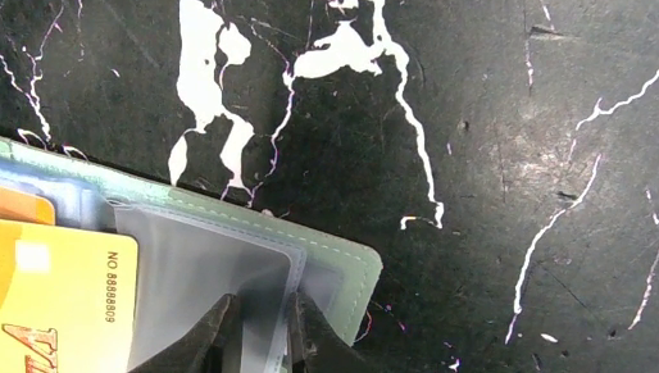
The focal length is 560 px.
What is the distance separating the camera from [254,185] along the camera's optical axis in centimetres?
14.0

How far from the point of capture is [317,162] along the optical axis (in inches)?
5.34

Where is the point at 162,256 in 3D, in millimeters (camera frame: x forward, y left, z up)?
(148, 46, -19)

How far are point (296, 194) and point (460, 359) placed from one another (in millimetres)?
65

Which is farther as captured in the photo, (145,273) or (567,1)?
(145,273)

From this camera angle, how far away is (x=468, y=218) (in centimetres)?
13.6

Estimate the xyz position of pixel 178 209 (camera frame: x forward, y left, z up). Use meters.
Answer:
(0.144, 0.040, -0.006)

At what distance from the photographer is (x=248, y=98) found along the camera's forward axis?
0.13 meters

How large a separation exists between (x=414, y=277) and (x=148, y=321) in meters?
0.08

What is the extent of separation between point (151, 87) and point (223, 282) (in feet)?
0.18

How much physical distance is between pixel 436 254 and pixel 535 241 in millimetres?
23

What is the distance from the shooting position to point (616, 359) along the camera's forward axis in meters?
0.14

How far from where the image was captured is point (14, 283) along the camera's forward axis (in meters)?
0.15

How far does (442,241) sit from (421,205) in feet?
0.04

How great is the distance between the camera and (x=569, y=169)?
0.419ft

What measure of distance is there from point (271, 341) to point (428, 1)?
9.6 cm

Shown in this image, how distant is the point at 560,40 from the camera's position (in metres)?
0.12

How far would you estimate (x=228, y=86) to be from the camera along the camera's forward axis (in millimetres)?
131

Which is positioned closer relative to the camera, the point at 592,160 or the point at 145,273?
the point at 592,160

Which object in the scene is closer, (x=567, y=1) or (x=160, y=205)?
(x=567, y=1)

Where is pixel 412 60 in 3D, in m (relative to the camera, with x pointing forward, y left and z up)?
(0.123, -0.017, 0.027)
